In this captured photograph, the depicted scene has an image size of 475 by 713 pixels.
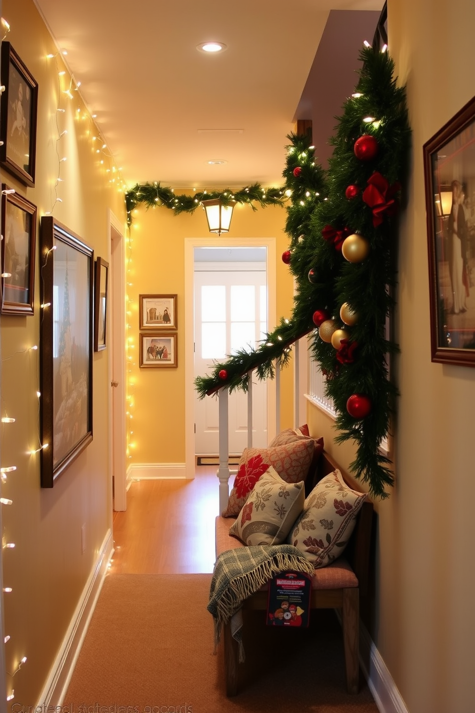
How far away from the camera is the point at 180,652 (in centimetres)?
285

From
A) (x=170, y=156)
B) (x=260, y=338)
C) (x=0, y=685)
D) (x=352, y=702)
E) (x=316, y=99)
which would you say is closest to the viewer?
(x=0, y=685)

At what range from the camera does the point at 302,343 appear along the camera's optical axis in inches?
159

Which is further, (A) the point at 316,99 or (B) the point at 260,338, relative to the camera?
(B) the point at 260,338

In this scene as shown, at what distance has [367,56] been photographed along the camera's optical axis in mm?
1978

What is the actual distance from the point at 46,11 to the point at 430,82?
62.2 inches

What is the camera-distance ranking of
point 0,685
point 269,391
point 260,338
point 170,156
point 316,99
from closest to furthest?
1. point 0,685
2. point 316,99
3. point 170,156
4. point 269,391
5. point 260,338

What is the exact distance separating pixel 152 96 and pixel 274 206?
8.55 feet

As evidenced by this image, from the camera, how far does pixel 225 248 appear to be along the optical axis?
6883mm

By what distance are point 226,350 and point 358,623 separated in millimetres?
4895

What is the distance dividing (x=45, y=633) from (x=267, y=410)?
389 centimetres

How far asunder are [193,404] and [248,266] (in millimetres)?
1805

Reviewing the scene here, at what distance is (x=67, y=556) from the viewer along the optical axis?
9.14ft

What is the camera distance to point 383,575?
2318 millimetres

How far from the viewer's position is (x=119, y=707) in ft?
7.95

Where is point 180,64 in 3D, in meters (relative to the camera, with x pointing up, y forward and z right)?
(1.38, 3.09, -0.27)

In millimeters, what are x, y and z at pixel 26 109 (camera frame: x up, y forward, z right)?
(806, 2135, -689)

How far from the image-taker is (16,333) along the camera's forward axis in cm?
205

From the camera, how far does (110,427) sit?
14.0ft

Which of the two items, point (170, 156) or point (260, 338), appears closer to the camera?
point (170, 156)

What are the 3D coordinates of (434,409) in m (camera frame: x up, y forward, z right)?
(-0.14, 1.72, 0.52)

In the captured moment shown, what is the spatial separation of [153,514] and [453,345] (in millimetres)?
3896

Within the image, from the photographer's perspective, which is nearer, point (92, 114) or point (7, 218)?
point (7, 218)
